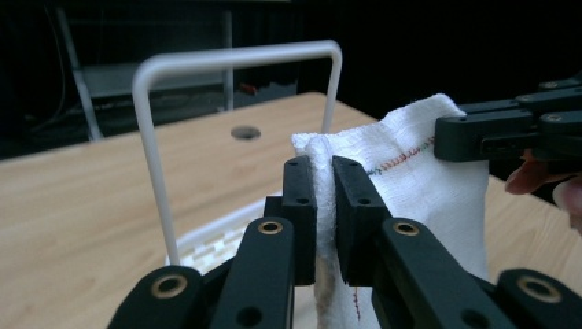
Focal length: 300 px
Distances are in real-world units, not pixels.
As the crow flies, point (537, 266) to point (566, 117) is 10.3 inches.
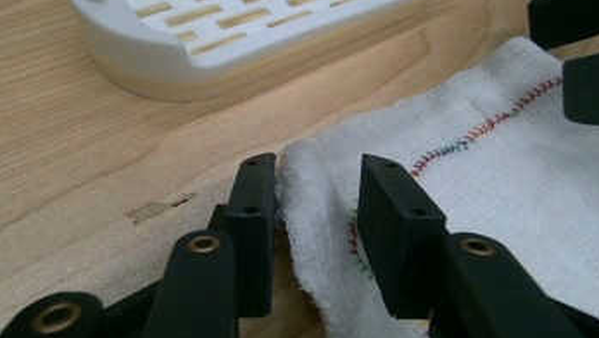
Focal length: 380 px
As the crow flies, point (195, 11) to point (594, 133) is 6.1 inches.
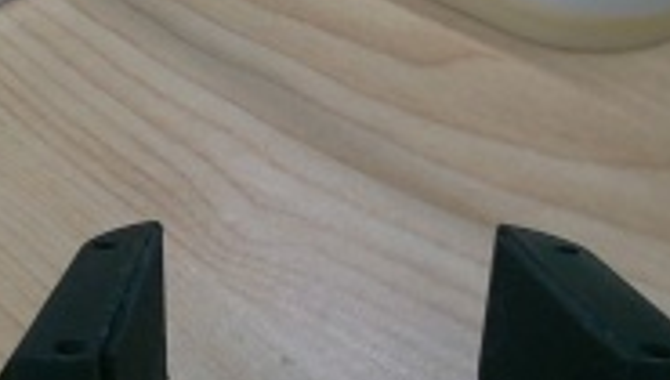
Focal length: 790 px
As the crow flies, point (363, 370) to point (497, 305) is 1.7 inches.
